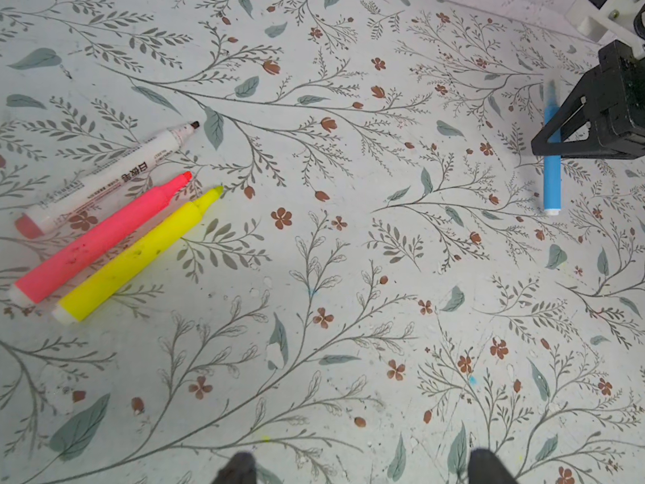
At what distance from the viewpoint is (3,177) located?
0.270m

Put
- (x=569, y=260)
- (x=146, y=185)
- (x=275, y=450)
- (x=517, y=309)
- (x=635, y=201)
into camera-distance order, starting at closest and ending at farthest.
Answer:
(x=275, y=450) → (x=146, y=185) → (x=517, y=309) → (x=569, y=260) → (x=635, y=201)

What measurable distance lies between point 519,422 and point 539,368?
0.048 m

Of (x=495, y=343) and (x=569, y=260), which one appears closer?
(x=495, y=343)

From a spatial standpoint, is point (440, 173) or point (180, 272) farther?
point (440, 173)

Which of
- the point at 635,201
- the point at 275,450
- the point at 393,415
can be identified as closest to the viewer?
the point at 275,450

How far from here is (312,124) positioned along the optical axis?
34.9 centimetres

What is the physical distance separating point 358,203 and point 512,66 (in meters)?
0.319

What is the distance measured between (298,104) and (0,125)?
209 millimetres

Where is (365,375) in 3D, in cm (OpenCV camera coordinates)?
(3.0, 8.7, 26.1)

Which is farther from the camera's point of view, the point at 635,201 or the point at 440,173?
the point at 635,201

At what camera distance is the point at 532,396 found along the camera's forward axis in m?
0.279

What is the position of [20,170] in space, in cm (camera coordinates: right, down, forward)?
(-19.3, -4.3, 27.5)

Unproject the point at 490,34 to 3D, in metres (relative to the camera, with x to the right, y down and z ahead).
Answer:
(0.224, -0.257, 0.489)

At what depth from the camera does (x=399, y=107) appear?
38.6 cm

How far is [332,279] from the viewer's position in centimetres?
28.7

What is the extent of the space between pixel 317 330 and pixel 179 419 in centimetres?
9.4

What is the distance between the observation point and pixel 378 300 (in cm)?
28.8

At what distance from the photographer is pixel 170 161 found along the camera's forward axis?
301 mm

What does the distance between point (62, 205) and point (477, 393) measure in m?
0.301

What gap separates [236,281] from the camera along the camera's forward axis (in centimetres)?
27.2

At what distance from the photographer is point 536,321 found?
0.310 m

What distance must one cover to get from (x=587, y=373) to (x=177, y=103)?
400mm
